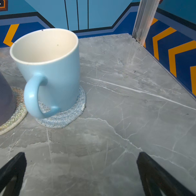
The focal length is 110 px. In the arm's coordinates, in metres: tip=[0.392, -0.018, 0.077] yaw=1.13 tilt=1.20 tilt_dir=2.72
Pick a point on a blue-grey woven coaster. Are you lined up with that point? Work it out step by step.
Blue-grey woven coaster: pixel (65, 119)
Spot straight below the gripper: (84, 172)
Offset right in the picture ≈ -0.031 m
Offset up in the picture ≈ 0.072 m
Picture right, in the arm's axes = (cos(yaw), sin(yaw)) = (cos(1.13), sin(1.13)) = (0.427, 0.904)
Picture up, in the arm's axes = (-sin(yaw), cos(yaw)) = (-0.904, 0.427)
Move = offset right × picture right + offset up × picture up = -0.031 × (0.427, 0.904) + 0.072 × (-0.904, 0.427) = (-0.078, 0.003) m
Target = tip + move = (0.392, -0.018) + (-0.078, 0.003) = (0.314, -0.015) m
Distance to move = √((-0.078)² + 0.003²) = 0.078 m
Lined up (within 0.02 m)? 0.078 ≥ 0.02, so no
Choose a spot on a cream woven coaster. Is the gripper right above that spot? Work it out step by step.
Cream woven coaster: pixel (11, 122)
Spot straight below the gripper: (84, 172)
Offset right in the picture ≈ -0.123 m
Offset up in the picture ≈ 0.069 m
Picture right, in the arm's axes = (cos(yaw), sin(yaw)) = (cos(1.13), sin(1.13)) = (0.427, 0.904)
Picture up, in the arm's axes = (-sin(yaw), cos(yaw)) = (-0.904, 0.427)
Move = offset right × picture right + offset up × picture up = -0.123 × (0.427, 0.904) + 0.069 × (-0.904, 0.427) = (-0.115, -0.082) m
Target = tip + move = (0.392, -0.018) + (-0.115, -0.082) = (0.277, -0.100) m
Distance to move = √((-0.115)² + (-0.082)²) = 0.141 m
Lined up (within 0.02 m)? 0.141 ≥ 0.02, so no
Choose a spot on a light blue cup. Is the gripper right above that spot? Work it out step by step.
Light blue cup: pixel (52, 68)
Spot straight below the gripper: (84, 172)
Offset right in the picture ≈ -0.030 m
Offset up in the picture ≈ 0.072 m
Picture right, in the arm's axes = (cos(yaw), sin(yaw)) = (cos(1.13), sin(1.13)) = (0.427, 0.904)
Picture up, in the arm's axes = (-sin(yaw), cos(yaw)) = (-0.904, 0.427)
Move = offset right × picture right + offset up × picture up = -0.030 × (0.427, 0.904) + 0.072 × (-0.904, 0.427) = (-0.078, 0.004) m
Target = tip + move = (0.392, -0.018) + (-0.078, 0.004) = (0.314, -0.014) m
Distance to move = √((-0.078)² + 0.004²) = 0.078 m
Lined up (within 0.02 m)? 0.078 ≥ 0.02, so no
